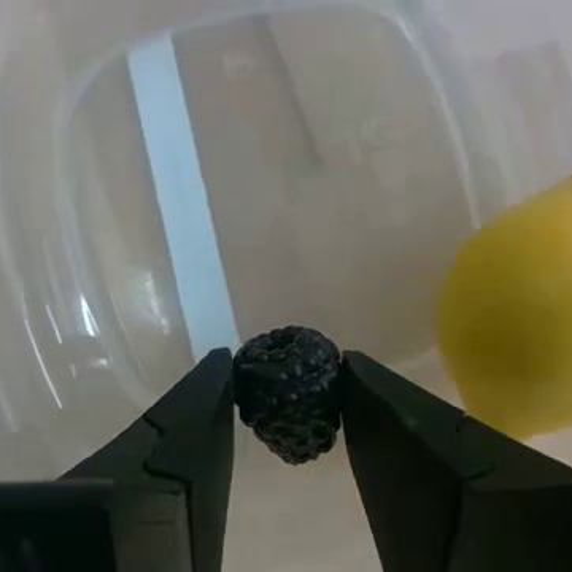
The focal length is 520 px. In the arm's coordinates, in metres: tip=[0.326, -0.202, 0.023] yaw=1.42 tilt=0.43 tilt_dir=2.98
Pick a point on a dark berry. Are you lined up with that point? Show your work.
Dark berry: pixel (286, 391)
Going straight down, the gripper lands at: (299, 372)
Gap right in the image: about -0.004 m
Gap up in the image: about -0.002 m
Image right, in the arm's axes = (cos(yaw), sin(yaw)) = (cos(1.42), sin(1.42)) = (0.150, 0.989)
Image up, in the arm's axes = (-sin(yaw), cos(yaw)) = (-0.989, 0.150)
Move = gap right * image right + gap up * image up = -0.004 * (0.150, 0.989) + (-0.002) * (-0.989, 0.150) = (0.001, -0.004) m
Goal = tip + move = (0.326, -0.202) + (0.001, -0.004) = (0.327, -0.206) m
Distance to move = sqrt(0.001^2 + (-0.004)^2) = 0.004 m
Lined up (within 0.02 m)? 0.004 < 0.02, so yes
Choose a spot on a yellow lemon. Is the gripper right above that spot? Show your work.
Yellow lemon: pixel (555, 315)
Going straight down, the gripper lands at: (299, 372)
Gap right in the image: about 0.046 m
Gap up in the image: about 0.013 m
Image right, in the arm's axes = (cos(yaw), sin(yaw)) = (cos(1.42), sin(1.42)) = (0.150, 0.989)
Image up, in the arm's axes = (-sin(yaw), cos(yaw)) = (-0.989, 0.150)
Move = gap right * image right + gap up * image up = 0.046 * (0.150, 0.989) + 0.013 * (-0.989, 0.150) = (-0.006, 0.047) m
Goal = tip + move = (0.326, -0.202) + (-0.006, 0.047) = (0.320, -0.155) m
Distance to move = sqrt((-0.006)^2 + 0.047^2) = 0.047 m
Lined up (within 0.02 m)? 0.047 >= 0.02, so no
